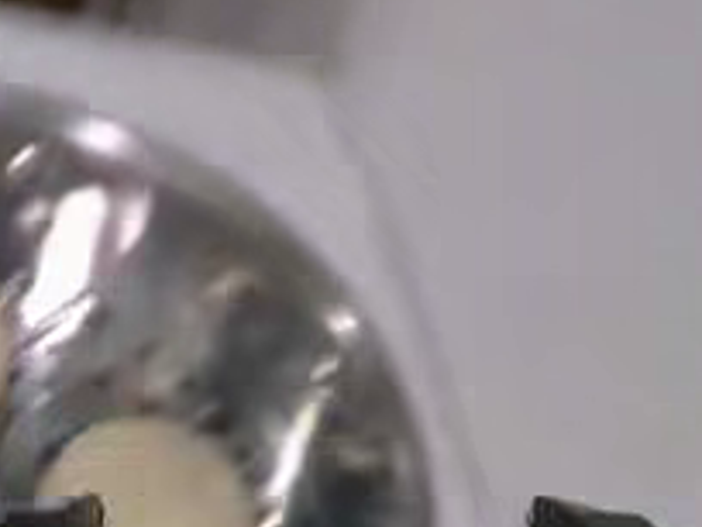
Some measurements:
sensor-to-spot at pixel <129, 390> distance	43.8 cm.
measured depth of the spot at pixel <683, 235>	54.2 cm.
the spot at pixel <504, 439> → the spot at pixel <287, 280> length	28.8 cm.
